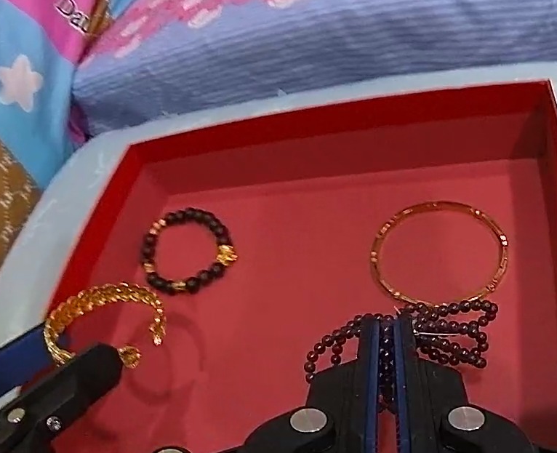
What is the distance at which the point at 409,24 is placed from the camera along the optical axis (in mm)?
283

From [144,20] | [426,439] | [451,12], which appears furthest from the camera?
[144,20]

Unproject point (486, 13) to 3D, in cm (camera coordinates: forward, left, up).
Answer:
(25.3, -13.1, 14.4)

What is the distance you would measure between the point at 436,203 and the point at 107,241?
0.183m

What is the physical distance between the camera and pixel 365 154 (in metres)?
0.222

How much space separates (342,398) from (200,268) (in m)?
0.168

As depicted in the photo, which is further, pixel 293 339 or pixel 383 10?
pixel 383 10

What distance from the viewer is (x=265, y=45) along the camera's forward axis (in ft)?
1.114

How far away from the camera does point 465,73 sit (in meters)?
0.250

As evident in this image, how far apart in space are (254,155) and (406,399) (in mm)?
181

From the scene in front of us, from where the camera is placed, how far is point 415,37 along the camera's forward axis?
11.25 inches

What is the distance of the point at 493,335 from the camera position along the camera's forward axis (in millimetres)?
155

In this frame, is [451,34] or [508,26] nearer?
[508,26]

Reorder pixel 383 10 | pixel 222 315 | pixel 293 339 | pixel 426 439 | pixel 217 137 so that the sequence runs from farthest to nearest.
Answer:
pixel 383 10, pixel 217 137, pixel 222 315, pixel 293 339, pixel 426 439

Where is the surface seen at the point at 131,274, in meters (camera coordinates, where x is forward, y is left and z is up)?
(0.265, 0.091, -0.029)

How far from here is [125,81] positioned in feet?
1.390

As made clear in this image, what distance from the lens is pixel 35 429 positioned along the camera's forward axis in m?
0.116

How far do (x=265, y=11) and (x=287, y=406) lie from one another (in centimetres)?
29.9

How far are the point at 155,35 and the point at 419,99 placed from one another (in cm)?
32.7

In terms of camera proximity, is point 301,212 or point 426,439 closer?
point 426,439

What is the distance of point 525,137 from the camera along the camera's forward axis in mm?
183

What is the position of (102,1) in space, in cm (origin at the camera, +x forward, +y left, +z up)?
(51.5, 24.9, 28.7)

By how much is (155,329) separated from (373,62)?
23.4 centimetres
